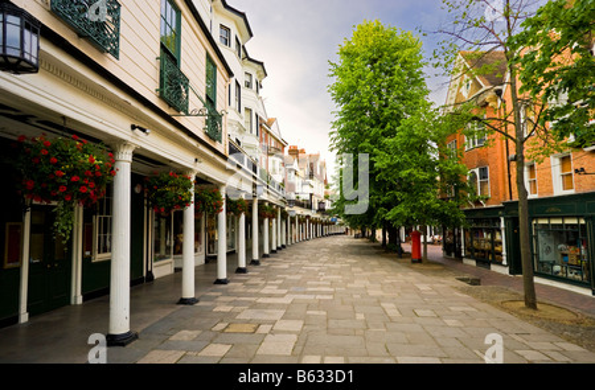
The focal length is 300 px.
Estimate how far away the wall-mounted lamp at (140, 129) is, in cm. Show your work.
Endpoints: (130, 126), (150, 132)
Real span ≈ 34.7 cm
Apparent span = sqrt((150 - 130)^2 + (132 - 126)^2) = 21 px
Depth = focal length * real span / apparent span = 300 * 34.7 / 21 = 495.7 cm
